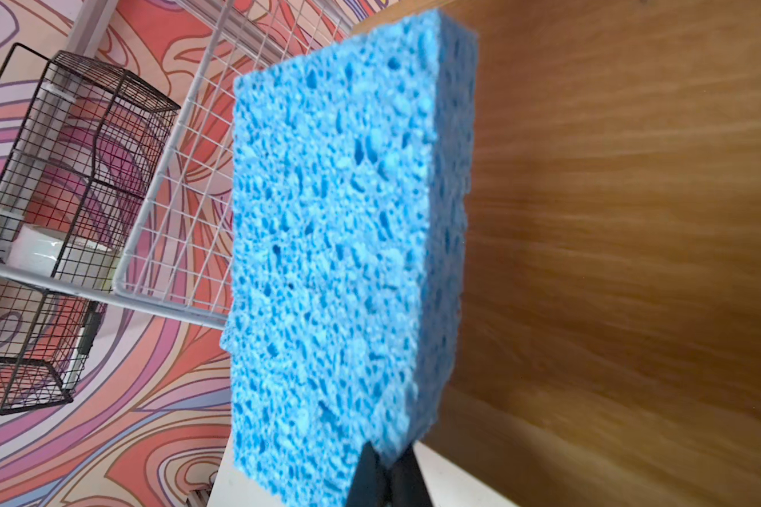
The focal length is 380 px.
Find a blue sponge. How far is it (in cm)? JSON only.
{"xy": [355, 118], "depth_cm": 8.1}
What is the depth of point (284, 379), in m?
0.097
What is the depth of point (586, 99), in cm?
11.5
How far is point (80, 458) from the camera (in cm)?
57.3
